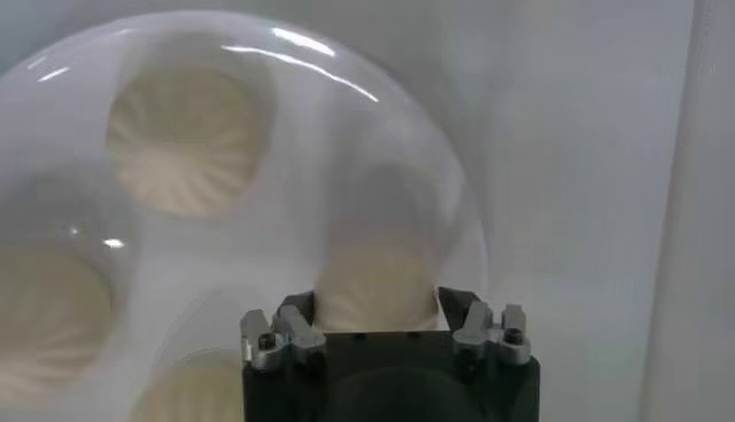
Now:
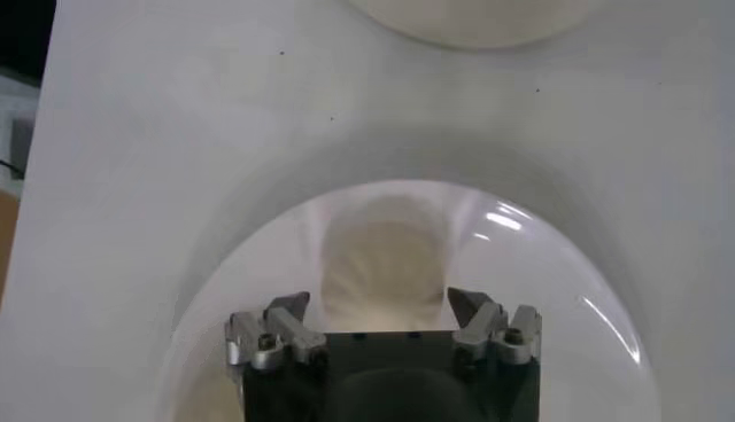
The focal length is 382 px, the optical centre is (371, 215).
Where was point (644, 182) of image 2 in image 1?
[496, 27]
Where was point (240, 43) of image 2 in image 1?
out of view
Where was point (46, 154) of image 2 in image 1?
out of view
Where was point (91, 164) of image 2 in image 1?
out of view
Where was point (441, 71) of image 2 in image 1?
out of view
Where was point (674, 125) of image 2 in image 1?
out of view
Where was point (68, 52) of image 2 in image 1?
out of view
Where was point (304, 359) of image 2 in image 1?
on the gripper
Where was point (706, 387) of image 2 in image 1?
[544, 236]
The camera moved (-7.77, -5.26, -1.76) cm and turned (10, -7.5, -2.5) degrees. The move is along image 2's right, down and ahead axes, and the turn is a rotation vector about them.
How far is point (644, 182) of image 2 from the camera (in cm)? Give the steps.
In image 1: (496, 27)
Lens distortion: small
Without the rotation = (496, 27) rotated by (-10, 7.5, 2.5) degrees = (550, 103)
Parallax in x = 550 - 644 = -94 px
Pixels from centre = 550 - 371 = 179 px
Depth = (focal length × move right - pixels from centre × move ahead) / parallax = (382 × (-7.77) - 179 × (-1.76)) / (-94) = (-2968.14 - (-315.04)) / (-94) = -2653.1 / (-94) = 28.2 cm
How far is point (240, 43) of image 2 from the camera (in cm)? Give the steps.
In image 1: out of view, so can't triangulate
Depth by eye ≈ 27.3 cm
